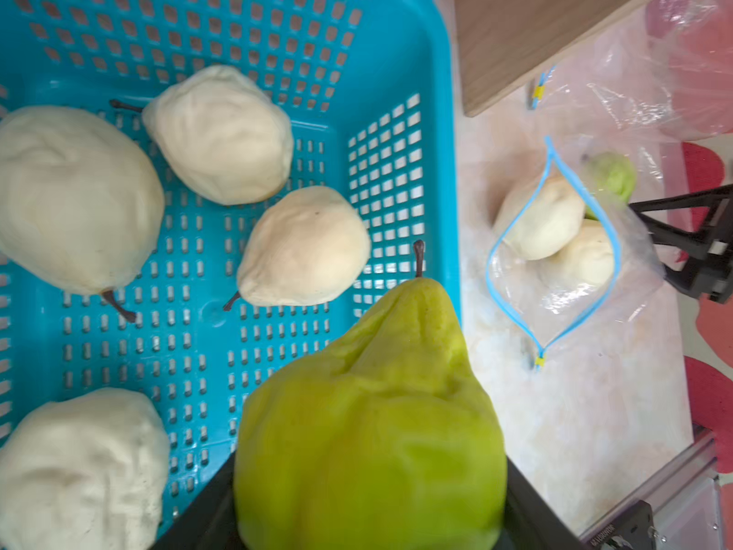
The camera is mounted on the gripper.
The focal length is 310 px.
How far back is point (x=197, y=161) relative to the green pear at (x=371, y=429), as seen by the camera? Give it in inches. Round it. Format: JSON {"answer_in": 4}
Give me the depth of point (x=373, y=285). Give it in inches. Round it. Format: JSON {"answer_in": 9}
Is point (x=499, y=511) farther from the camera than point (x=368, y=206), or is it the other way around? Format: JSON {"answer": "point (x=368, y=206)"}
Out of point (x=698, y=401) and point (x=549, y=302), which one is the farther away? Format: JSON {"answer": "point (x=698, y=401)"}
Quick one: depth of point (x=604, y=387)? Give it in inches. Round it. Format: JSON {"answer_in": 16}
So how far is point (x=373, y=285) from the green pear at (x=371, y=429)? Give it in inches. Round it. Format: JSON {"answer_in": 7}
how far point (x=604, y=387) from point (x=549, y=302)
Give it in inches. Round it. Format: JSON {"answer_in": 6}
